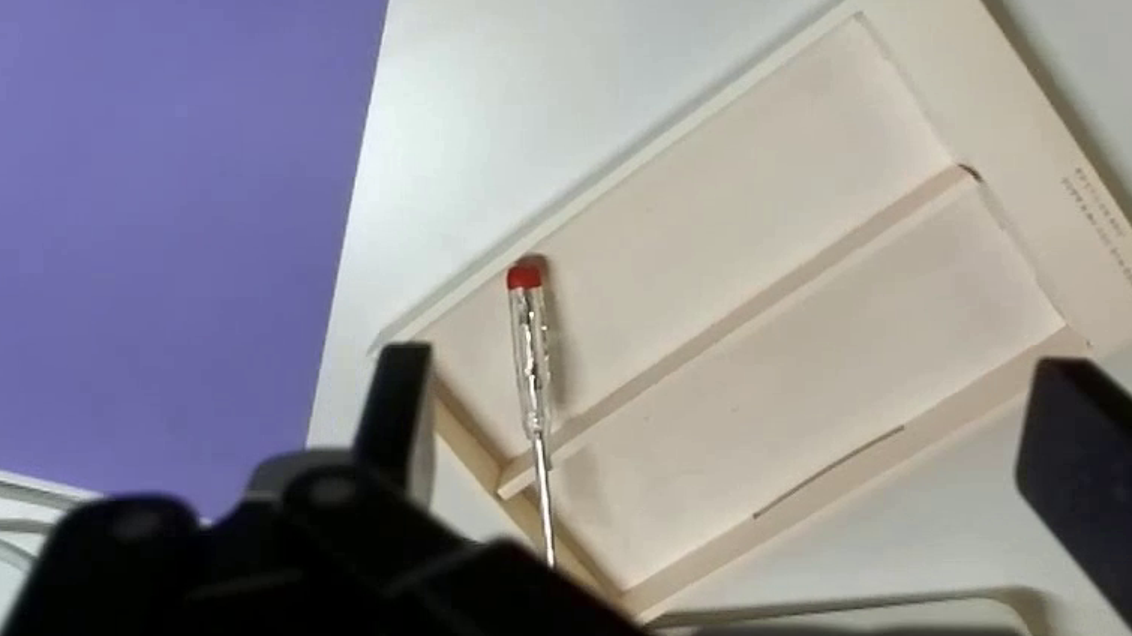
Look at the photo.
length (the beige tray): 283 millimeters
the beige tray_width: 183 millimeters
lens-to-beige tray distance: 469 millimeters
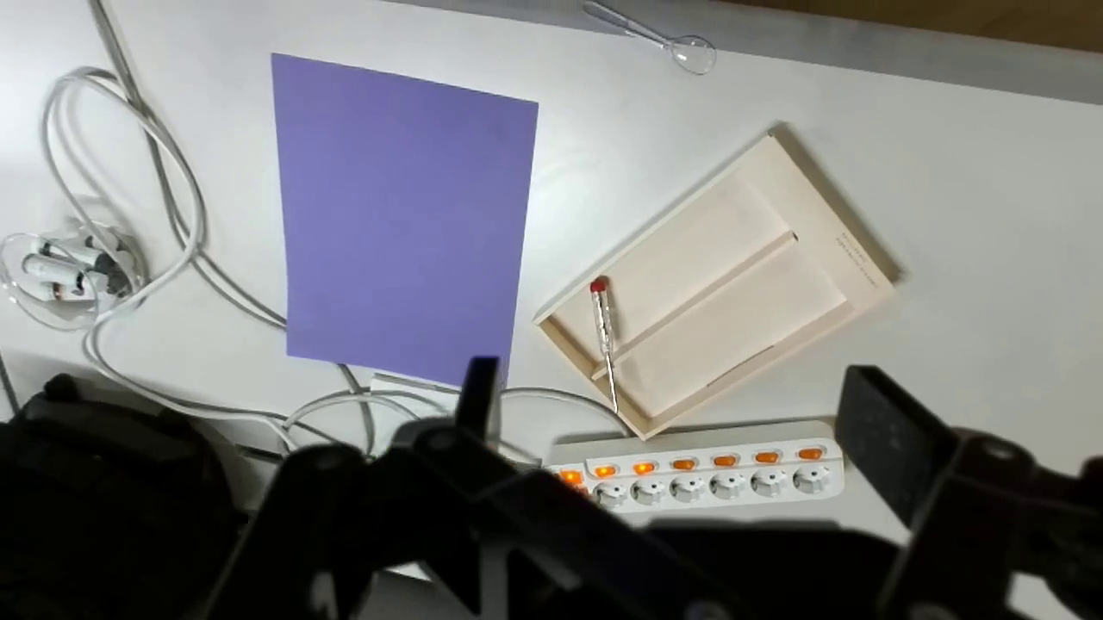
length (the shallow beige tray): 284 millimeters
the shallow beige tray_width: 185 millimeters
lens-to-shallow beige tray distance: 597 millimeters
